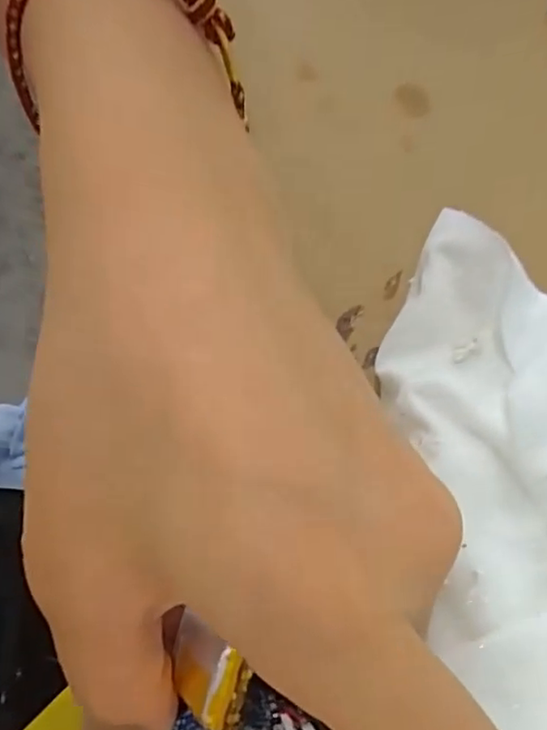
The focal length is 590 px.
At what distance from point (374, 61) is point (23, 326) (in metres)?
1.01

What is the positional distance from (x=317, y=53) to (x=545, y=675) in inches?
7.64

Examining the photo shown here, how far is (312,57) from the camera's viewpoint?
0.672 feet

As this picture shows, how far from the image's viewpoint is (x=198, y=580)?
8.8cm

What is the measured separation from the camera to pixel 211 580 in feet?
0.29

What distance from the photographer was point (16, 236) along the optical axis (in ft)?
3.85

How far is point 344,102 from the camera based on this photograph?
0.20 metres

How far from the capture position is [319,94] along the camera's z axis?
0.20 meters

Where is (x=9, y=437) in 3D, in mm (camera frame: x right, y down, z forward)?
(-157, 50, 394)

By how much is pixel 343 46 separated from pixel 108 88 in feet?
0.25

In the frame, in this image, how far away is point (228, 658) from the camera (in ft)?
0.38

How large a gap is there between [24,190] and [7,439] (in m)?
1.00

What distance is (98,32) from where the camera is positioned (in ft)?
0.54

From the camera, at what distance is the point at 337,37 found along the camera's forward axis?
205 millimetres

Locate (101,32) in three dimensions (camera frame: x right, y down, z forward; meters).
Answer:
(-0.038, -0.076, 0.164)

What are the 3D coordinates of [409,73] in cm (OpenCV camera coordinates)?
(4.7, -9.2, 20.3)
